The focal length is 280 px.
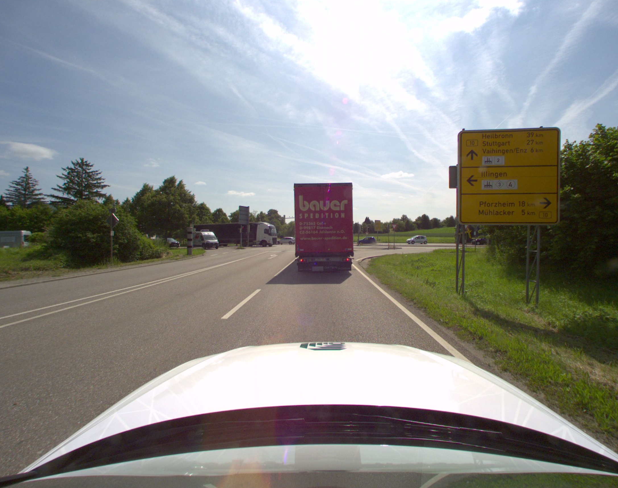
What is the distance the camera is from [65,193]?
54669 millimetres

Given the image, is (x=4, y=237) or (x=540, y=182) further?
(x=4, y=237)

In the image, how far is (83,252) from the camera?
20102 millimetres

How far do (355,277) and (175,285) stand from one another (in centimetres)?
643

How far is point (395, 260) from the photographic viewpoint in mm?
20508

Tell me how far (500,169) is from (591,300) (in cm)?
382

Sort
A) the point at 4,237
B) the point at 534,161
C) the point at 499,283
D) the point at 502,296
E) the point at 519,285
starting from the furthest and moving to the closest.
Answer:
the point at 4,237, the point at 499,283, the point at 519,285, the point at 502,296, the point at 534,161

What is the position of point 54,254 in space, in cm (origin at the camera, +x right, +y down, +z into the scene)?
(-1679, 68, 1888)

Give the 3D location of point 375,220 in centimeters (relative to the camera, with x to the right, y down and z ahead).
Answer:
(1553, -537, 6319)

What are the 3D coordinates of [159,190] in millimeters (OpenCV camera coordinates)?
(-20473, -7308, 38507)

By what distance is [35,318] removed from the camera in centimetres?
570

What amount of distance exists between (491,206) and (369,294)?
3.99 metres

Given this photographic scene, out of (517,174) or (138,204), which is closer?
(517,174)

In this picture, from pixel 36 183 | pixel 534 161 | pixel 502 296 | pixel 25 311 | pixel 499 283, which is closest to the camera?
pixel 25 311

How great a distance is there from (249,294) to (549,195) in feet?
27.3

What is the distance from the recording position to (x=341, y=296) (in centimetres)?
715

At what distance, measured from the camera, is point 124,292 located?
27.0ft

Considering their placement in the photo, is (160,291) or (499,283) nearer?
(160,291)

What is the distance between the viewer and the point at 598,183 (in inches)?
308

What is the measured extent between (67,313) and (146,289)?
2.86m

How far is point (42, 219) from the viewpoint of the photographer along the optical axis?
38.1 meters

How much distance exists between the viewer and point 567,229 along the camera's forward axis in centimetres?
806

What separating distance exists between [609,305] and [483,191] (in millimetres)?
3802
